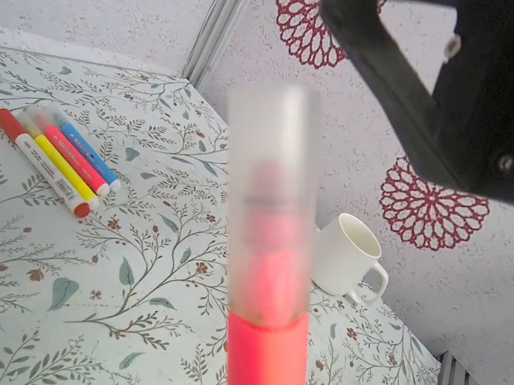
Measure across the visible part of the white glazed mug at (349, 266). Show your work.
Physical span ~ 11.2 cm
Edge pixels: (338, 296), (365, 224)
Apparent span = sqrt((365 - 338)**2 + (296 - 224)**2) = 77 px
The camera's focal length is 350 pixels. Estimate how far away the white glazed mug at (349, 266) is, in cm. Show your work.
Depth = focal length * physical span / apparent span = 350 * 11.2 / 77 = 50.9 cm
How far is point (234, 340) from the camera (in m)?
0.063
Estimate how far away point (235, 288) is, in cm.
6.0
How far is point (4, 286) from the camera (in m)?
0.278
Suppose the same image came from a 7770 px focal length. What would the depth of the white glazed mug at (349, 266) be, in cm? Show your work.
Depth = focal length * physical span / apparent span = 7770 * 11.2 / 77 = 1130.2 cm
